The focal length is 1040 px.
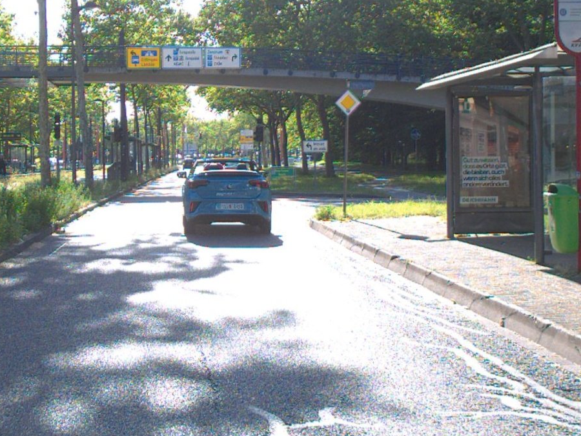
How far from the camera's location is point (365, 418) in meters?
6.26

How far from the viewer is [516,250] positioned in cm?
1463

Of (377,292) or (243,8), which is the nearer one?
(377,292)

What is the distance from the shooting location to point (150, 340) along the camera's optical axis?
28.3 ft

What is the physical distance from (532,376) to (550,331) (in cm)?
146

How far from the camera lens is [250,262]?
50.0 feet

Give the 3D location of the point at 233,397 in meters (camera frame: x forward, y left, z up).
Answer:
(6.66, 0.36, -1.08)

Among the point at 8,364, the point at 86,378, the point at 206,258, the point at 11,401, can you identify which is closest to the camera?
the point at 11,401

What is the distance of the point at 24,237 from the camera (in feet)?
56.3

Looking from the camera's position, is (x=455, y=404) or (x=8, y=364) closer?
(x=455, y=404)

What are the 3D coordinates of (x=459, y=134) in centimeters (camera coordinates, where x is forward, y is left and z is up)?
(1723, -272, 130)

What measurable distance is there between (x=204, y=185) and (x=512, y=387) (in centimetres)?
1316

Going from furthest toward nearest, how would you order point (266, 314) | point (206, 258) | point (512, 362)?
point (206, 258)
point (266, 314)
point (512, 362)

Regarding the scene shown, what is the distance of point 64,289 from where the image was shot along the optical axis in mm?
11832

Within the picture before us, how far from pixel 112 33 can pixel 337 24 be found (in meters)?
12.9

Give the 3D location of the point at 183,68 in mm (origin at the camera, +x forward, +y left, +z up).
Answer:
(50373, 5233, 6968)

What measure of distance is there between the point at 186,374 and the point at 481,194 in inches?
424

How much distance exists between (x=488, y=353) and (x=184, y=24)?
5439 centimetres

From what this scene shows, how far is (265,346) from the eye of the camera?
8.45m

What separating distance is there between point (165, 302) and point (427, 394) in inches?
179

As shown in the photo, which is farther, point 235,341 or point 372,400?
point 235,341

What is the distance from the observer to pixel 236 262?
15.2m

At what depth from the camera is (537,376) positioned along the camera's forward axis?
771 centimetres
